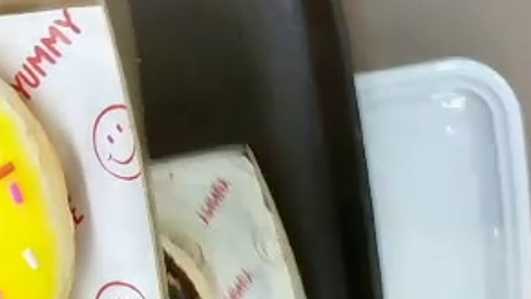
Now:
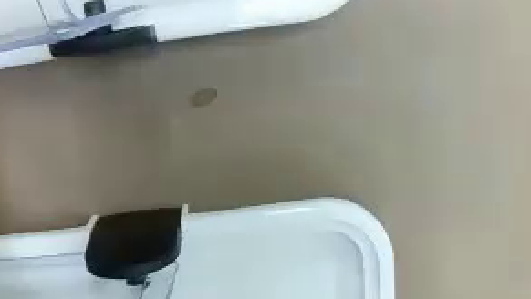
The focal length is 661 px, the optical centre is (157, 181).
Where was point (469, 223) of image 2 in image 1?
out of view
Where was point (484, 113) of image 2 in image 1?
out of view
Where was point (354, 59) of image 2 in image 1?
out of view
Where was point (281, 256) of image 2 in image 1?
[420, 115]
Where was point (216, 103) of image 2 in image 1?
out of view
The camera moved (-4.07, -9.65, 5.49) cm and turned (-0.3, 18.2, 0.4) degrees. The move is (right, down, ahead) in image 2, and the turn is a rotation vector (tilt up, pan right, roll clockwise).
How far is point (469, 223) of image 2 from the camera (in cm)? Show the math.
Match in image 1: out of view, so can't triangulate
Estimated depth ≈ 40.2 cm
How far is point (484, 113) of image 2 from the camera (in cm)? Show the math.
Match in image 1: out of view, so can't triangulate
Estimated depth ≈ 38.1 cm
